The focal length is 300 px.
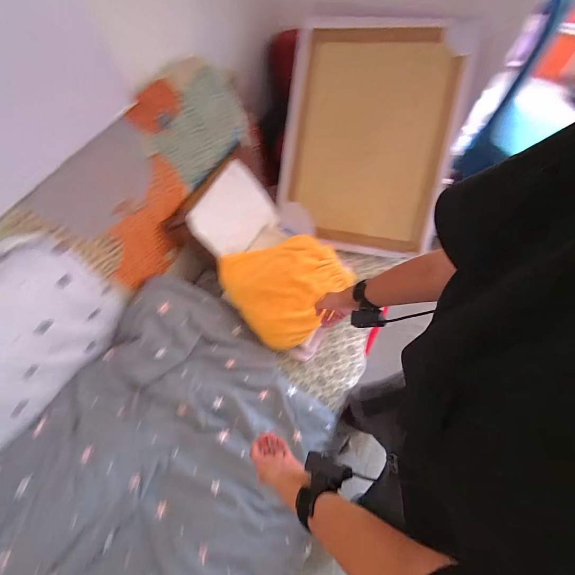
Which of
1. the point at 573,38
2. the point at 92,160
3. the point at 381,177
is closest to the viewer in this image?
the point at 92,160

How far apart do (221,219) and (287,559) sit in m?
0.96

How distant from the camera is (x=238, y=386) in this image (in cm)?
89.2

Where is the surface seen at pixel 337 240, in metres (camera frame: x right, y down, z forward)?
(0.185, -0.173, 1.092)

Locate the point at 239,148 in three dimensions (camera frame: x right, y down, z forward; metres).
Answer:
(-0.163, -0.473, 1.008)

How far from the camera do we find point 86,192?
74.1cm

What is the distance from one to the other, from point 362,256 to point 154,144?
772 mm

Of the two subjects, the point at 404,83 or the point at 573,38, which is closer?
the point at 404,83

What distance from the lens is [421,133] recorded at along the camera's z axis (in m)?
1.04

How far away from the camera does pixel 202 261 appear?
1007 mm

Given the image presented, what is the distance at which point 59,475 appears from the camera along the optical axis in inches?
28.57

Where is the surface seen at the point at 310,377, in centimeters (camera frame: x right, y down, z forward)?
(7.4, 29.0, 95.7)

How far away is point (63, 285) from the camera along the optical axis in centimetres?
68.5

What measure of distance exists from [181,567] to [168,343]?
535mm

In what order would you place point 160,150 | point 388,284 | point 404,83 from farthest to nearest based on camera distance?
point 404,83
point 160,150
point 388,284

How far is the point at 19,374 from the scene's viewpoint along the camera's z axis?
26.21 inches

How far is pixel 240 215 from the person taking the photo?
1016mm

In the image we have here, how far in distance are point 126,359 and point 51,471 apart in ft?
0.98

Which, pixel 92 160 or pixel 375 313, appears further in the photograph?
pixel 92 160

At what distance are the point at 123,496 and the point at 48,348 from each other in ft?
1.38

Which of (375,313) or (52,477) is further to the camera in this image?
(52,477)

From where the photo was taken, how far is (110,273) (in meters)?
0.80

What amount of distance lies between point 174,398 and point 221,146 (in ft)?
2.57
